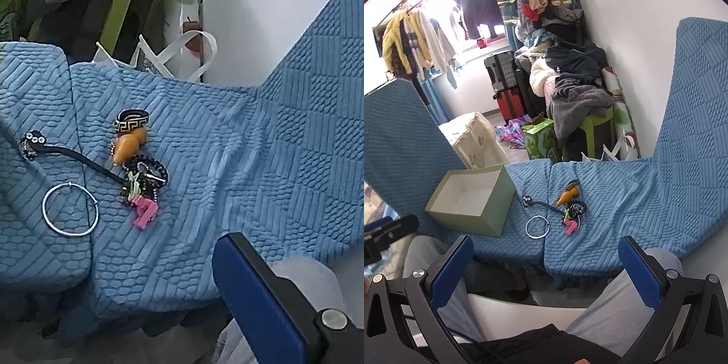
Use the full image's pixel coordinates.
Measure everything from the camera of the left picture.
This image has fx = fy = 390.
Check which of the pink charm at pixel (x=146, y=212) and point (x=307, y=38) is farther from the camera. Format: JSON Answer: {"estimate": "point (x=307, y=38)"}
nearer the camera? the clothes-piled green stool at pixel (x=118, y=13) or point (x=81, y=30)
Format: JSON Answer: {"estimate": "clothes-piled green stool at pixel (x=118, y=13)"}
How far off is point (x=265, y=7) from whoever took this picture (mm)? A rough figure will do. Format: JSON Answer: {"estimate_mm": 782}
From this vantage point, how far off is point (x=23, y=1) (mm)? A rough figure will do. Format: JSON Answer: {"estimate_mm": 890}
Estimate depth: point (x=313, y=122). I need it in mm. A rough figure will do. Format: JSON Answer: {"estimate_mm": 616}
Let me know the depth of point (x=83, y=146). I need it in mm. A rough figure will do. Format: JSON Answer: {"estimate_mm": 474}
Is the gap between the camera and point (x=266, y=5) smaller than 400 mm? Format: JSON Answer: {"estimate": false}
